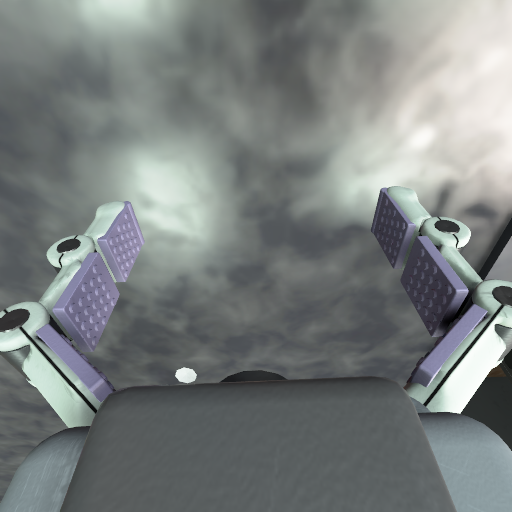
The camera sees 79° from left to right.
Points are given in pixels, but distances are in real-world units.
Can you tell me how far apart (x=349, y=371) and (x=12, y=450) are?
22.10 inches

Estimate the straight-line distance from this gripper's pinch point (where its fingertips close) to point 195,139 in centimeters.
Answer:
7.2

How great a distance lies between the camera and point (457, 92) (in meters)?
0.17

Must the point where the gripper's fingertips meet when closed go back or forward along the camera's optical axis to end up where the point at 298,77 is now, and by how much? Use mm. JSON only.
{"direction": "forward", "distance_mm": 20}

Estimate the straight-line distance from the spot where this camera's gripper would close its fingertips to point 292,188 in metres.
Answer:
0.07

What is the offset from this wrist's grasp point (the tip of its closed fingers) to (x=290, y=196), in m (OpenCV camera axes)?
(0.023, -0.021, 0.065)

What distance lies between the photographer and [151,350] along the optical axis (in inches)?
12.64

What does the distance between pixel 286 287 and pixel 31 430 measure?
465 mm

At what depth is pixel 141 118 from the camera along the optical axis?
170mm

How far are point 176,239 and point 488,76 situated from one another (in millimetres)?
207

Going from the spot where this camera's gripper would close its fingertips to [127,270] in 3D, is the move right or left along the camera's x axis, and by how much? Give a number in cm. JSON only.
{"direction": "left", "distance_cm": 5.3}

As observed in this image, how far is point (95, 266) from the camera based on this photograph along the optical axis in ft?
0.34

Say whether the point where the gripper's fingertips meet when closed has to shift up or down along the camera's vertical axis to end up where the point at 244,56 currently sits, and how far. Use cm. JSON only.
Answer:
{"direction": "up", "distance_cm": 8.0}

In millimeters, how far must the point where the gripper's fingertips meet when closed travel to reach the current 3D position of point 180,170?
78

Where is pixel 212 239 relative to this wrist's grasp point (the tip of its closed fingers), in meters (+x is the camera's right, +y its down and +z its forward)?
(-0.032, 0.006, 0.088)

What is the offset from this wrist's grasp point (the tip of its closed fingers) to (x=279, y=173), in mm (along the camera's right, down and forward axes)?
(15, -33, 54)

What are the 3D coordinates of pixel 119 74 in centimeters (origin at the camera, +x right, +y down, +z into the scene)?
(-6.9, -9.2, 15.6)

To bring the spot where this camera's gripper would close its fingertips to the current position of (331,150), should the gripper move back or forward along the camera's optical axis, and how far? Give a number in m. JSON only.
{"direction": "forward", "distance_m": 0.045}

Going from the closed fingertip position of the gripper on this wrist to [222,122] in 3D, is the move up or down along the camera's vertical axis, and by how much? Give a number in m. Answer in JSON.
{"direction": "up", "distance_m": 0.056}

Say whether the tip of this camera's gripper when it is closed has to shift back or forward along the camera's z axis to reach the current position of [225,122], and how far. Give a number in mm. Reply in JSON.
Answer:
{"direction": "forward", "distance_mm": 33}
